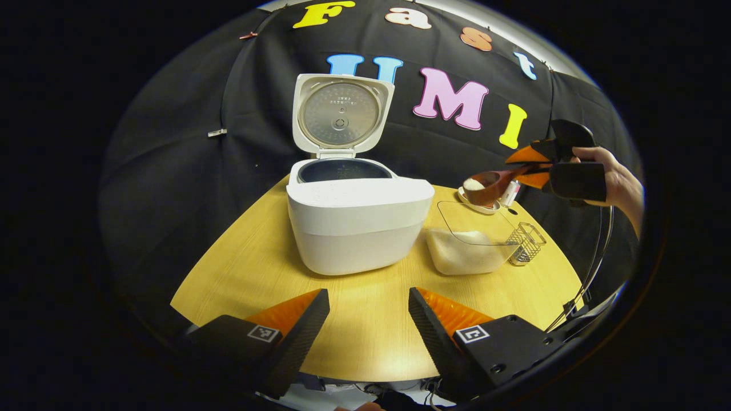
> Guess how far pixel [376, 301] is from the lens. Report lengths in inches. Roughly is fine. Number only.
11
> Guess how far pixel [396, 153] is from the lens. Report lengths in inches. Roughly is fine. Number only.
30
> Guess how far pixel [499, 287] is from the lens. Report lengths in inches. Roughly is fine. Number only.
12
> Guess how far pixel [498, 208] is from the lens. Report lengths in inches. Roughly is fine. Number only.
25
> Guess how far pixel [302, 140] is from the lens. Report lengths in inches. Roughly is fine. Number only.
16
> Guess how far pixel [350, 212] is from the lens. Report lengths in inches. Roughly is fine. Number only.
9
